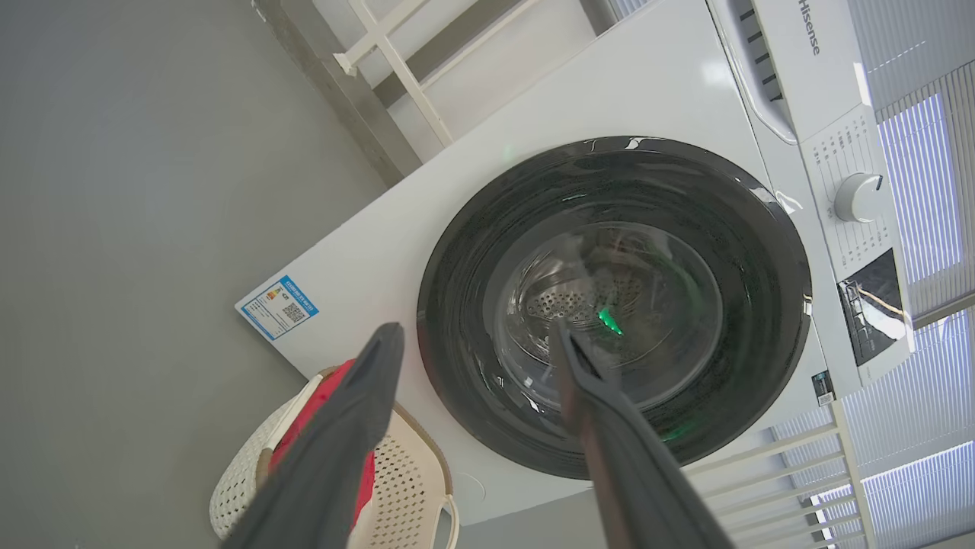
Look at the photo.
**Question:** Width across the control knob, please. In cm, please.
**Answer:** 5.0 cm

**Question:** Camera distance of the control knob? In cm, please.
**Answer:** 37.9 cm

